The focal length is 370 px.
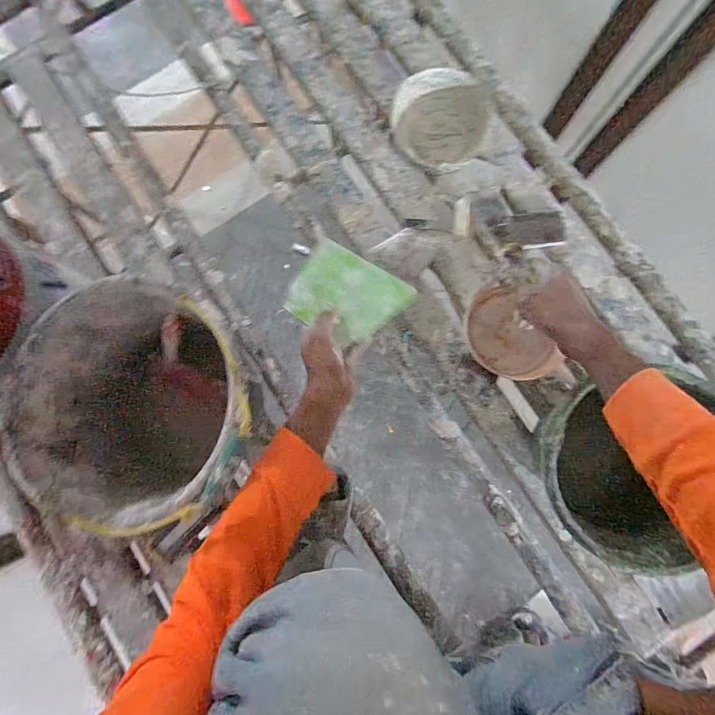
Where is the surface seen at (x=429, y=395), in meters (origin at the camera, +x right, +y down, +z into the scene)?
(0.126, 0.066, 0.647)

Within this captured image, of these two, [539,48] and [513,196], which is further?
[539,48]

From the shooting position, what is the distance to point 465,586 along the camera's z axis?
595mm

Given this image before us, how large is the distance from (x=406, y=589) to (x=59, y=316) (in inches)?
24.62

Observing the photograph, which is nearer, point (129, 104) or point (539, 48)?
point (129, 104)

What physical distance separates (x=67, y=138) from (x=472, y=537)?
1.027m

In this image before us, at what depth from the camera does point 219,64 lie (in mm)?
727

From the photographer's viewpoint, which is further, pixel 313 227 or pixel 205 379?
pixel 313 227

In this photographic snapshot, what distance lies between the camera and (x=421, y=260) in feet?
2.137

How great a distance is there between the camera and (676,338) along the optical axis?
2.145ft

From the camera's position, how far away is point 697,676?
35.1 cm

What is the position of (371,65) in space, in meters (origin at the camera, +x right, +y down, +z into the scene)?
(0.027, -0.560, 0.715)

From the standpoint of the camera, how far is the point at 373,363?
651 millimetres

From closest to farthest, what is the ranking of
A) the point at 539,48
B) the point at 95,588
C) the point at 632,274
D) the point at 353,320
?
the point at 353,320, the point at 95,588, the point at 632,274, the point at 539,48

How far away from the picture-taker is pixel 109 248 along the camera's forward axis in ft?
2.255

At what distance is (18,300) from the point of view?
0.451 m

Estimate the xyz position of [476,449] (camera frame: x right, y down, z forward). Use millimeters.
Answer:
(202, 157, 633)

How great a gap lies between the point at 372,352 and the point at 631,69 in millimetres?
1229

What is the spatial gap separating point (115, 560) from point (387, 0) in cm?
111.7

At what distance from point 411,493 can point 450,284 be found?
1.228 feet

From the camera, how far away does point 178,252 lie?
0.698 meters

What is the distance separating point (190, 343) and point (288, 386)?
0.184m

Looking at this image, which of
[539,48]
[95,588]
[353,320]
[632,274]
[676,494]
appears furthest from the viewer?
[539,48]
